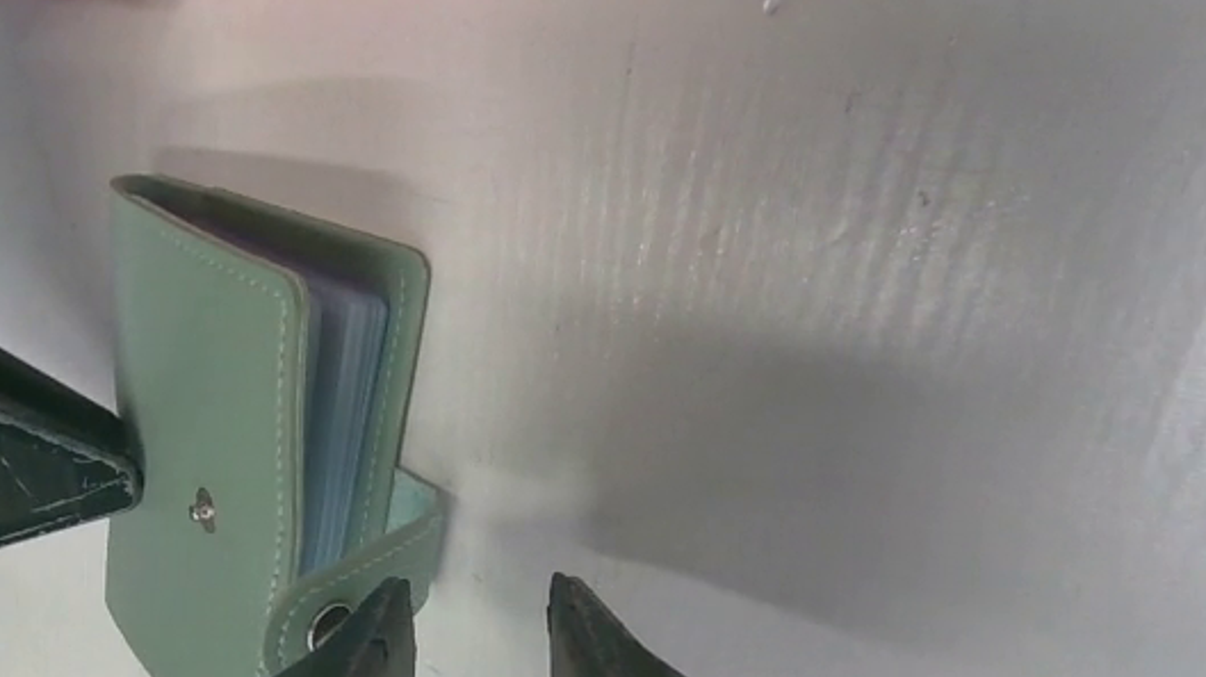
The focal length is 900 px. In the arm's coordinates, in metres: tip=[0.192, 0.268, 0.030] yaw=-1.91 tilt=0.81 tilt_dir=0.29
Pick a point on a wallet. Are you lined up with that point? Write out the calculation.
Wallet: pixel (267, 320)
Going straight down, the gripper lands at: (537, 544)
Offset right in the picture ~ -0.037 m
Offset up in the picture ~ 0.042 m
Picture right, in the arm's axes = (cos(yaw), sin(yaw)) = (cos(-1.91), sin(-1.91)) = (-0.333, -0.943)
Picture up, in the arm's axes = (-sin(yaw), cos(yaw)) = (0.943, -0.333)
Move = offset right * picture right + offset up * picture up = -0.037 * (-0.333, -0.943) + 0.042 * (0.943, -0.333) = (0.052, 0.021) m
New position = tip + move = (0.192, 0.268) + (0.052, 0.021) = (0.244, 0.289) m
Distance to move = sqrt(0.052**2 + 0.021**2) = 0.056 m
Lined up (within 0.02 m)? 0.056 >= 0.02, so no
